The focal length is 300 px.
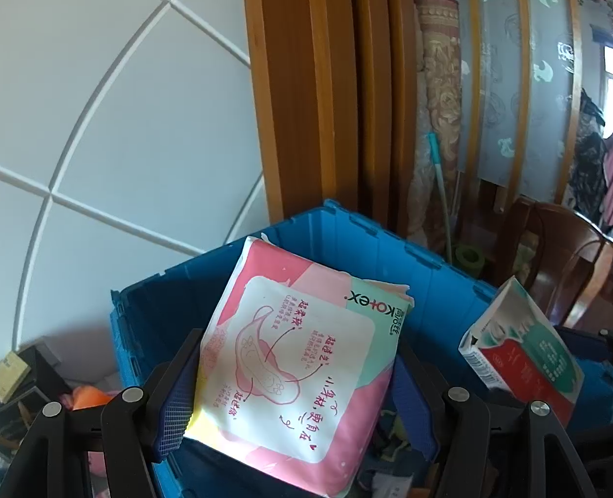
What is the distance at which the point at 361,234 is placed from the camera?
490mm

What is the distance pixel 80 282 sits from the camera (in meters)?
0.487

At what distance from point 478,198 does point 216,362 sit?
153.9 centimetres

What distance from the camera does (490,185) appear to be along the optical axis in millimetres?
1229

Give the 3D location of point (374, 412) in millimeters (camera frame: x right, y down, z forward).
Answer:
(24, 55, 90)

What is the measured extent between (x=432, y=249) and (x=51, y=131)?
1305 millimetres

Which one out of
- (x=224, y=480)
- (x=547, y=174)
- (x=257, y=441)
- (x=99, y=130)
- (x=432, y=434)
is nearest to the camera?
(x=432, y=434)

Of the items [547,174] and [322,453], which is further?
[547,174]

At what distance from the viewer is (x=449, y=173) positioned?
1.013m

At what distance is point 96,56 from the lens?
0.352 metres

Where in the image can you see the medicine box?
(522, 350)

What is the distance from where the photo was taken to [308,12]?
1.579ft

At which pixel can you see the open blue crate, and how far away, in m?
(351, 228), 0.507 m

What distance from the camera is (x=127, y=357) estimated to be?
0.272 metres

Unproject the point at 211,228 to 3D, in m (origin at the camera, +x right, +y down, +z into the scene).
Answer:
(-0.220, -0.047, 0.676)

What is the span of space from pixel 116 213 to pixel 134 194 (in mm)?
52

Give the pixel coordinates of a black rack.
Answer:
(33, 383)

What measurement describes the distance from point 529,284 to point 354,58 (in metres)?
0.913

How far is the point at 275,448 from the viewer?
8.2 centimetres

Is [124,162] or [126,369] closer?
[126,369]
